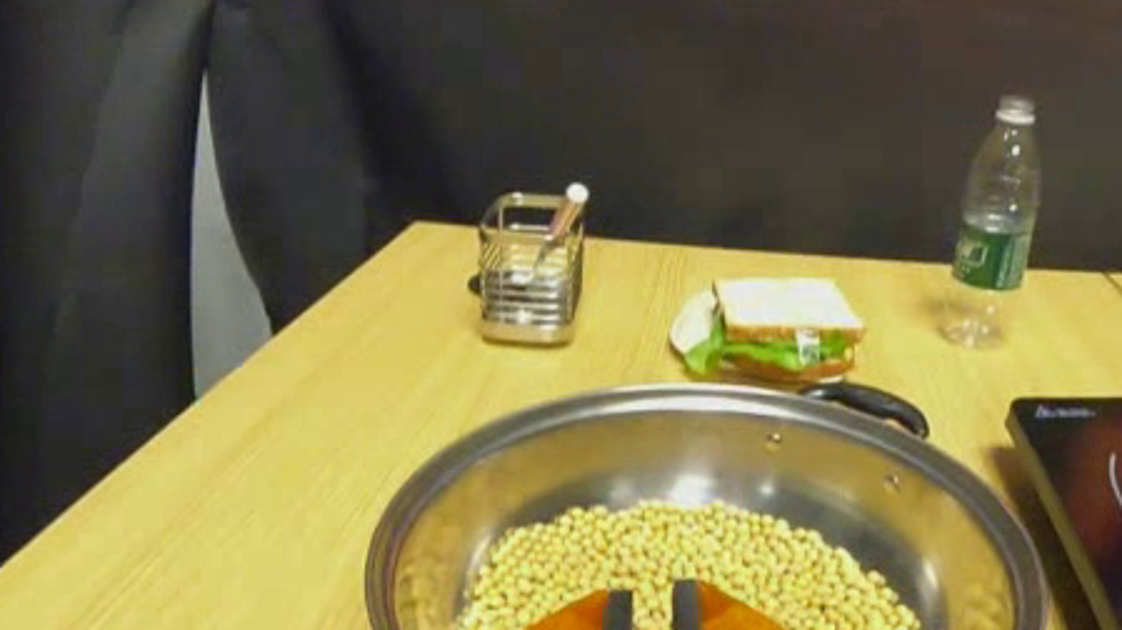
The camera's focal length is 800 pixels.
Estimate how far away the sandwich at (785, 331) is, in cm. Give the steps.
Actual span: about 11.7 cm
Opposite edges: (710, 331), (863, 331)
Span in pixels = 863 - 710 = 153 px
Depth = focal length * actual span / span in pixels = 800 * 11.7 / 153 = 61.2 cm
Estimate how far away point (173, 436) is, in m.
0.438
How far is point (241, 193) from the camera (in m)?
0.916
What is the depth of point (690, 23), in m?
0.852
